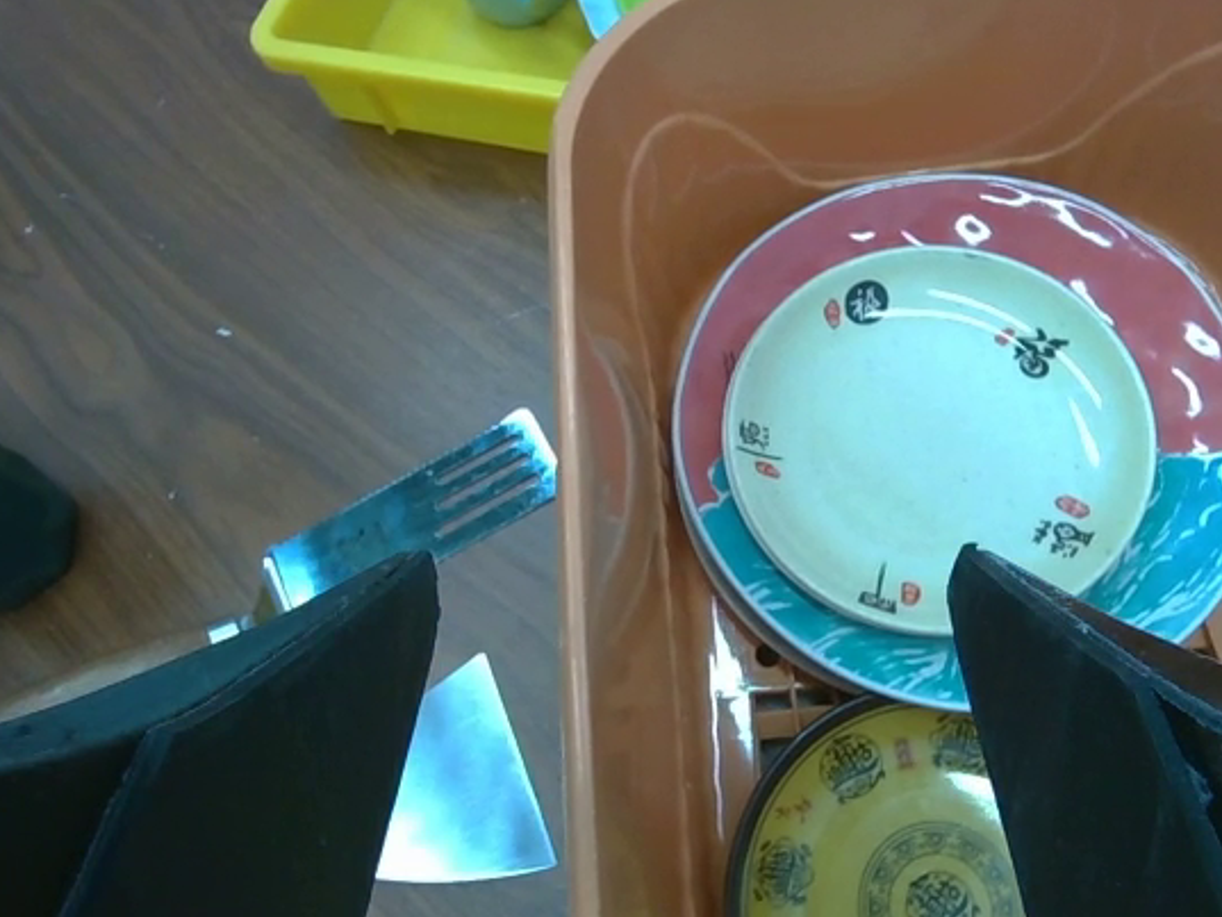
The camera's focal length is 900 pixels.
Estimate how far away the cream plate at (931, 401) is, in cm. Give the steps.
Actual size ~ 15.3 cm
Edge pixels: (735, 498), (1139, 371)
Size in the image = sqrt((1139 - 735)**2 + (498 - 371)**2) = 423 px
Distance = focal length * actual size / size in the image = 900 * 15.3 / 423 = 32.6 cm
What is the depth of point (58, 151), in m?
0.513
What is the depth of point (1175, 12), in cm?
30.0
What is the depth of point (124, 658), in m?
0.393
